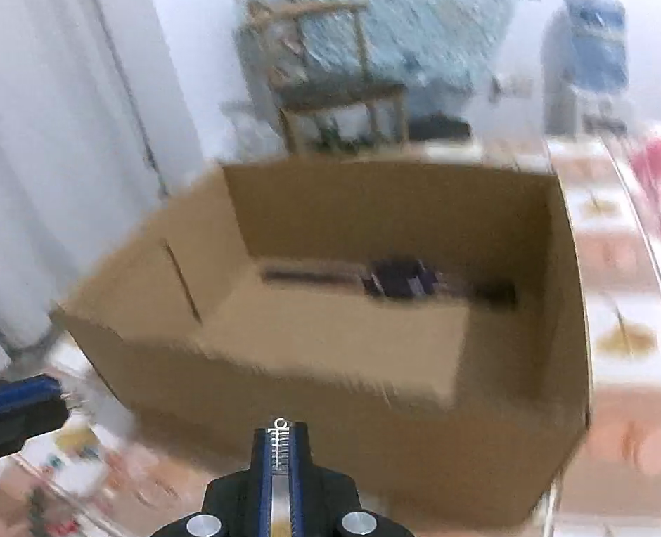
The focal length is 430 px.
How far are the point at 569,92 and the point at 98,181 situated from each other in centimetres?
187.3

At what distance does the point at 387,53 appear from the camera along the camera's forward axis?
69.20 inches

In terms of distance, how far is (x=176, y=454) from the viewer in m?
0.263

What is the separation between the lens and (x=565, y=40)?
1.452m

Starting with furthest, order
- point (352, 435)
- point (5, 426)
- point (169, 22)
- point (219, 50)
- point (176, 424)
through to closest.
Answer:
point (219, 50) → point (169, 22) → point (176, 424) → point (352, 435) → point (5, 426)

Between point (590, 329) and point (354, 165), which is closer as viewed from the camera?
point (590, 329)

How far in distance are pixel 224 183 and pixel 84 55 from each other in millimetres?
1434

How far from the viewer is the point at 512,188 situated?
309mm

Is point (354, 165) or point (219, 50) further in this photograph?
point (219, 50)

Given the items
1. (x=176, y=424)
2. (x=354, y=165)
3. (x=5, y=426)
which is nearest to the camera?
(x=5, y=426)

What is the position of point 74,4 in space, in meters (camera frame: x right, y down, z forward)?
(-0.906, -1.064, 1.213)

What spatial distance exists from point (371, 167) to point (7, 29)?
1.441 m

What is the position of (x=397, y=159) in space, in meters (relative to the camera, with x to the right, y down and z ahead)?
(0.054, -0.088, 0.337)

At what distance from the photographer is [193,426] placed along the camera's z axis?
25.8 cm

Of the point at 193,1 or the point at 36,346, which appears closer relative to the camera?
the point at 36,346

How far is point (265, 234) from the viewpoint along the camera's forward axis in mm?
421

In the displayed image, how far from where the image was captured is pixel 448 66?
1.698m

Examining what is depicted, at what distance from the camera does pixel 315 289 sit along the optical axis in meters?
0.385

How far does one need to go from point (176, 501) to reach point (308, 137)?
1.883 m

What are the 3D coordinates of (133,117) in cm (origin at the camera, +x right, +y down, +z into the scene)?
(-79.4, -66.8, 161.4)

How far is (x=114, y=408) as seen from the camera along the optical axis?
0.305 m

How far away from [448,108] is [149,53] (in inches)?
50.17
